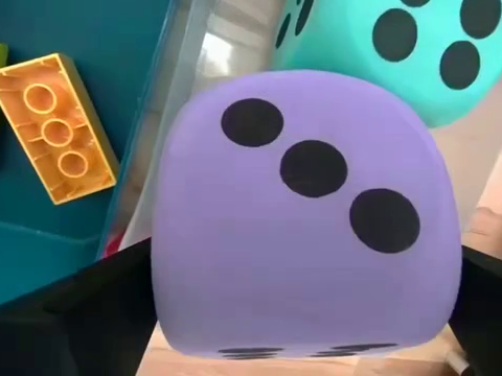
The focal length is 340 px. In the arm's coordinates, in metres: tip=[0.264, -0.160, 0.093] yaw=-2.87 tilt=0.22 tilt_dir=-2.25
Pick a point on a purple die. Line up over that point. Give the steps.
Purple die: at (302, 213)
Spot straight below the gripper: (302, 246)
Gap right in the image ≈ -0.009 m
Gap up in the image ≈ 0.021 m
Image right, in the arm's axes = (cos(yaw), sin(yaw)) = (cos(-2.87), sin(-2.87)) = (-0.963, -0.268)
Image up, in the arm's axes = (-sin(yaw), cos(yaw)) = (0.268, -0.963)
Move = gap right × image right + gap up × image up = -0.009 × (-0.963, -0.268) + 0.021 × (0.268, -0.963) = (0.014, -0.018) m
New position = tip + move = (0.264, -0.160) + (0.014, -0.018) = (0.278, -0.178) m
Length of the move = √(0.014² + (-0.018)²) = 0.023 m
Lined up to begin with (within 0.02 m)? 0.023 ≥ 0.02, so no
